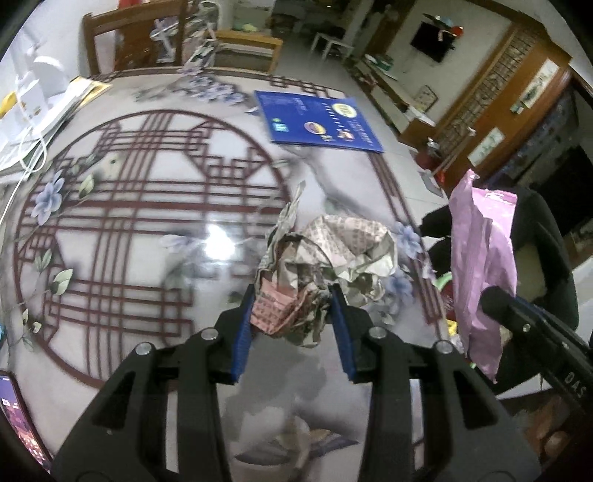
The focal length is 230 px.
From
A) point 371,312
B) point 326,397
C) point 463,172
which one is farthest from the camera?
point 463,172

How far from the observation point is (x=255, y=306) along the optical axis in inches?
3.92

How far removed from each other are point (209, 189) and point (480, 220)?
280 millimetres

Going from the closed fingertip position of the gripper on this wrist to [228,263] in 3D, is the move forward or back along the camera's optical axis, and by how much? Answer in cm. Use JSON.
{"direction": "forward", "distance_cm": 10.5}

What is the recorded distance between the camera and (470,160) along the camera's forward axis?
5.623ft

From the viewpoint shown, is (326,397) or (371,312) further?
(371,312)

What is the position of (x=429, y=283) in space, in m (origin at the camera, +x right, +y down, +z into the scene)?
(0.215, 0.081, 0.312)

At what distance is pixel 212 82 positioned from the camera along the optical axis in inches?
16.34

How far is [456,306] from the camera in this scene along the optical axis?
0.116 meters

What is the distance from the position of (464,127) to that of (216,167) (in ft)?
8.269

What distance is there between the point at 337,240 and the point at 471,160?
8.146 ft

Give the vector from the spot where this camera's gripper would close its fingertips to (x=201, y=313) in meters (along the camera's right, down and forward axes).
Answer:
(-0.091, 0.045, 0.069)

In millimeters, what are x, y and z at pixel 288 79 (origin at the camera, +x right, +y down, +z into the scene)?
(-17, -417, 521)

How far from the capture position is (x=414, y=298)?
0.289m

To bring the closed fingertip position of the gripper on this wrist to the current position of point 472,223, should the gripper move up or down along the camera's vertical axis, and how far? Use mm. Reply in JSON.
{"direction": "up", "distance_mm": 40}

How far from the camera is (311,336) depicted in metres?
0.112

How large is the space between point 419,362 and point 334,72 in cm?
377.4

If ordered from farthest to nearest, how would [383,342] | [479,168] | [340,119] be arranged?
[479,168] > [340,119] > [383,342]

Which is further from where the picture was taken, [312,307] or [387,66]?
[387,66]

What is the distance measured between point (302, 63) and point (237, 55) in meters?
1.702

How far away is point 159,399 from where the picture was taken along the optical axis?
1.98 inches

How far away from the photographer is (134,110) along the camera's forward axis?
30.3cm

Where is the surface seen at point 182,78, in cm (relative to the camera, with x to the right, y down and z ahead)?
(-26.4, -36.2, 39.7)

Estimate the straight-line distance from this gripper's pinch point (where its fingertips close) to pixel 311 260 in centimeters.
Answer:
3.9

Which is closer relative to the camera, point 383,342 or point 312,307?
point 383,342

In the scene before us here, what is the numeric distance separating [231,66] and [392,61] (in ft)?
8.781

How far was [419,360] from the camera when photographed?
61 millimetres
